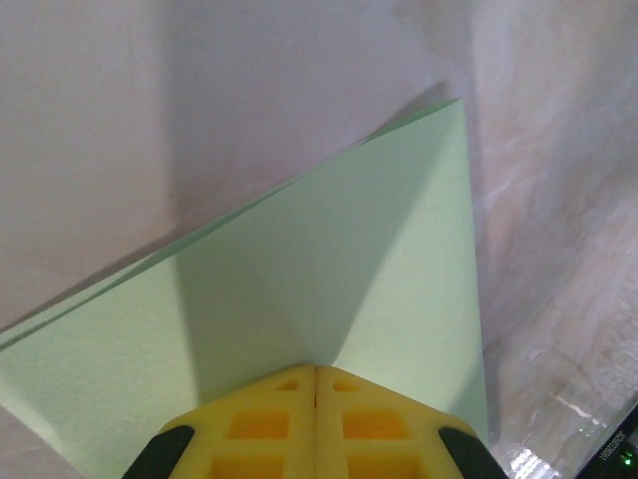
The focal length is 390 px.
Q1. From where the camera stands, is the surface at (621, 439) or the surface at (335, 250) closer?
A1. The surface at (335, 250).

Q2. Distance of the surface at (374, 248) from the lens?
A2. 89 mm.

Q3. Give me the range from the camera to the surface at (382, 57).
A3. 74 mm.

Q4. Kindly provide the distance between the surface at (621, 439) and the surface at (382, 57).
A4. 474 mm.

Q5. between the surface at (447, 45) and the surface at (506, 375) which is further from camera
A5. The surface at (506, 375).

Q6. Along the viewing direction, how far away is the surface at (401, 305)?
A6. 101 mm.

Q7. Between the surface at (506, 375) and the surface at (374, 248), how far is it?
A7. 117 mm.

